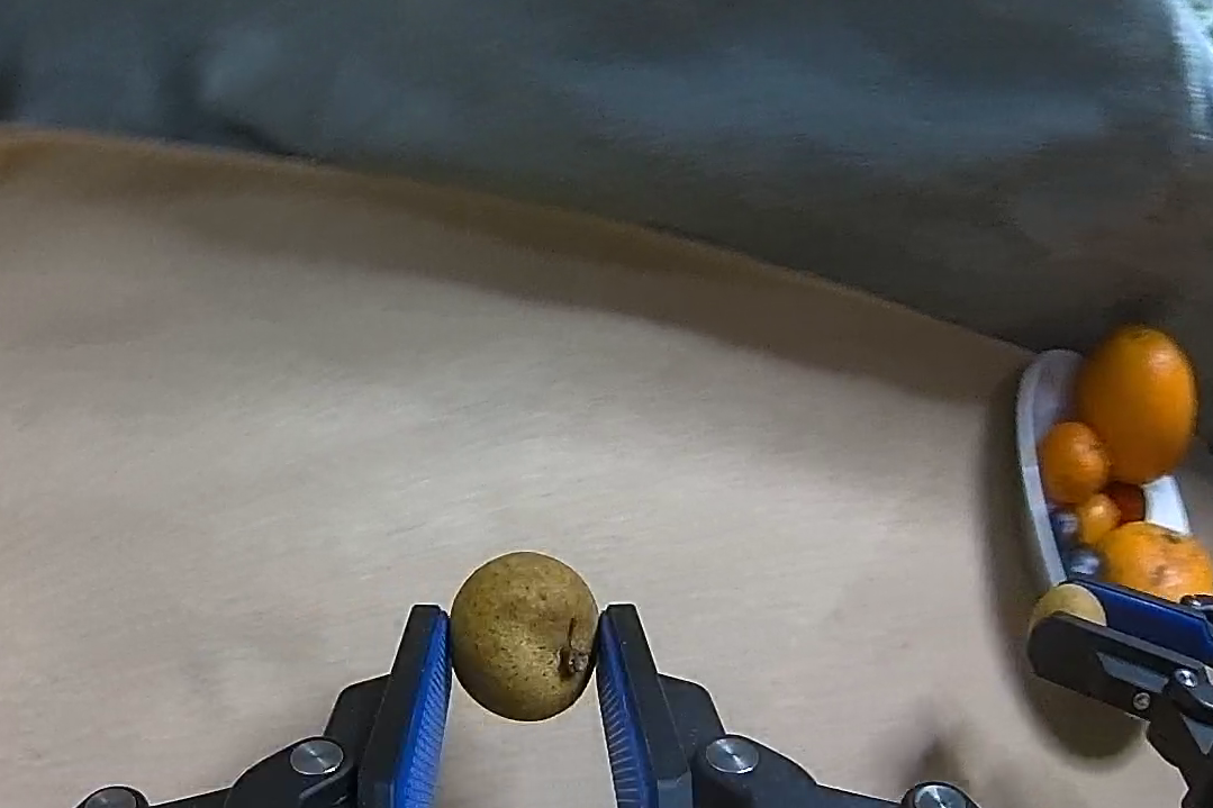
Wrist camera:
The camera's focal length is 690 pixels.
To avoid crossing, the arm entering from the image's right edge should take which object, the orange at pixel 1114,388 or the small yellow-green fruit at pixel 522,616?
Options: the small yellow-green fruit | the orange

the orange

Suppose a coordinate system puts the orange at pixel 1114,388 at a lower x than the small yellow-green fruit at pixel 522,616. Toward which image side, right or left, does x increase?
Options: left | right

left

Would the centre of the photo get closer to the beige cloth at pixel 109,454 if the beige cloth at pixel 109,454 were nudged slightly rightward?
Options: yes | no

yes

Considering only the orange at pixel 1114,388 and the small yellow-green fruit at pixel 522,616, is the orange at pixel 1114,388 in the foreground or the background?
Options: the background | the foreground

the background

